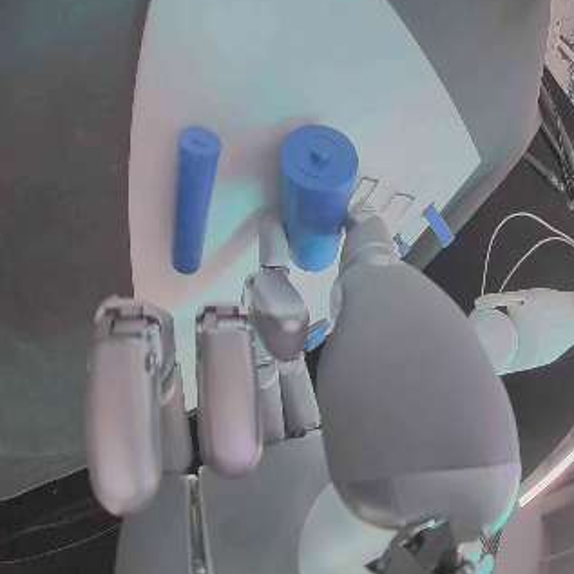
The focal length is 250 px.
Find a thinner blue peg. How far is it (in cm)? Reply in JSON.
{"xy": [196, 194], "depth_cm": 7.3}
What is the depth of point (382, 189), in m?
0.155
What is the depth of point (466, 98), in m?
0.157
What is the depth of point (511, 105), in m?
0.224
